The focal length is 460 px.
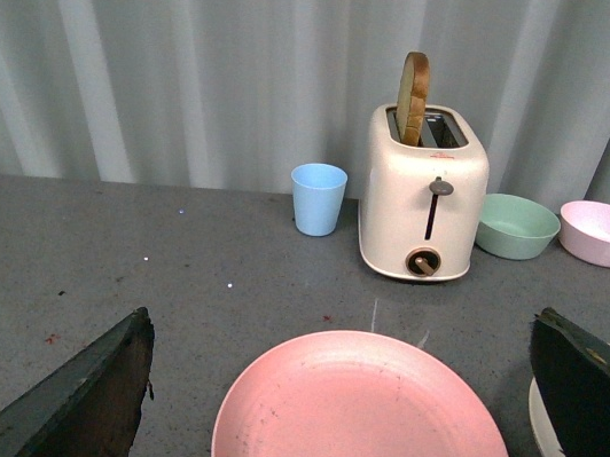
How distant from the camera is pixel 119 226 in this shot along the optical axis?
657 mm

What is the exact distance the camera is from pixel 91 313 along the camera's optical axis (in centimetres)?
49.8

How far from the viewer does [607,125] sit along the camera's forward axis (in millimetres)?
641

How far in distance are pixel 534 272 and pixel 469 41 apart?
0.330m

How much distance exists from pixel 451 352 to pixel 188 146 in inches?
19.48

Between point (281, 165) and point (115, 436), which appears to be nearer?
point (115, 436)

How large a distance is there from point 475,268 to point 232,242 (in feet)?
1.072

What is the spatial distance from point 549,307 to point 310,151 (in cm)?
39.4

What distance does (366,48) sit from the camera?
649 millimetres

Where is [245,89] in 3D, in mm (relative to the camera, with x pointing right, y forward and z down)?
(-90, 692, -210)

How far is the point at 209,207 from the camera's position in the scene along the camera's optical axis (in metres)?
0.711

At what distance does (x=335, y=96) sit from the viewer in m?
0.692

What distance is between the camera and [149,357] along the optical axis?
0.097 meters

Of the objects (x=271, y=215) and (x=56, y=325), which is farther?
(x=271, y=215)

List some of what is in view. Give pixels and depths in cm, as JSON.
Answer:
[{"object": "pink plate", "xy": [364, 423], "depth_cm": 40.0}]

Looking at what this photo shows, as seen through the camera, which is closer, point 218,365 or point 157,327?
point 218,365

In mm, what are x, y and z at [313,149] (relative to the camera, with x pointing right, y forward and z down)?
(13, 716, -123)

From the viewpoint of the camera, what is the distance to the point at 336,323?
1.659ft
